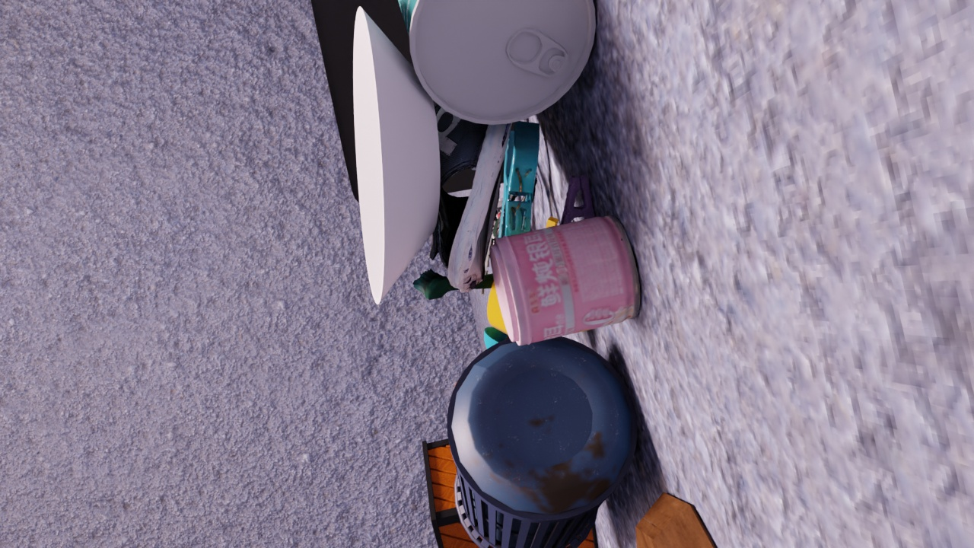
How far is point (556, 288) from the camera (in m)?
0.39
